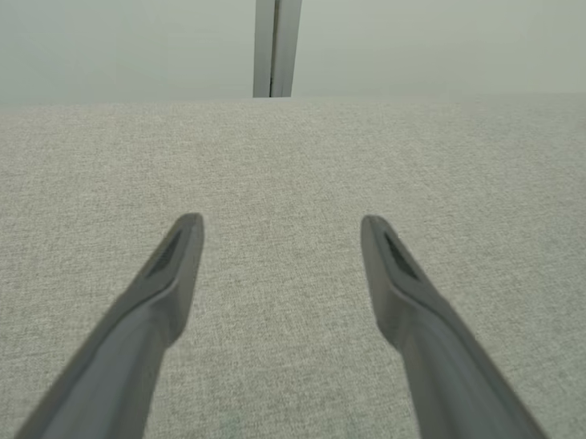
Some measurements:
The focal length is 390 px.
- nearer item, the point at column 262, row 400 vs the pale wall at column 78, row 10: the point at column 262, row 400
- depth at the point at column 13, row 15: 54.4 centimetres
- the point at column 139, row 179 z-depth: 26.5 centimetres
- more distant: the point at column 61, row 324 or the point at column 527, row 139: the point at column 527, row 139
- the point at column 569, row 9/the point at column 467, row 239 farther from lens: the point at column 569, row 9
